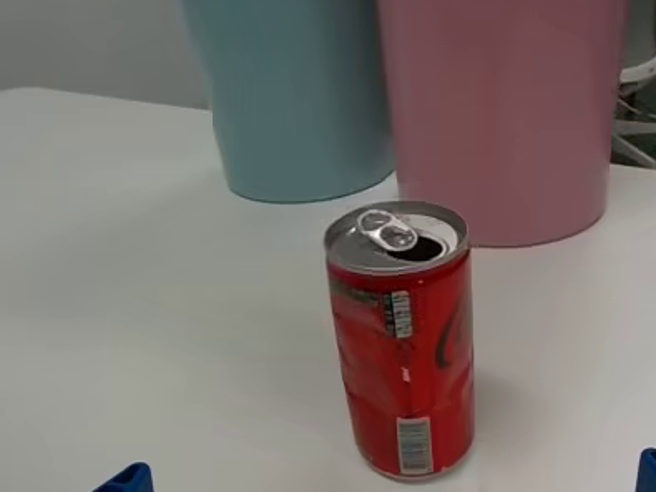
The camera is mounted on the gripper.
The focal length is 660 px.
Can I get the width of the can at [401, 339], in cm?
5.2 cm
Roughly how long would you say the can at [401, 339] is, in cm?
11.2 cm
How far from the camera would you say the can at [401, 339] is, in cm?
22.7 cm
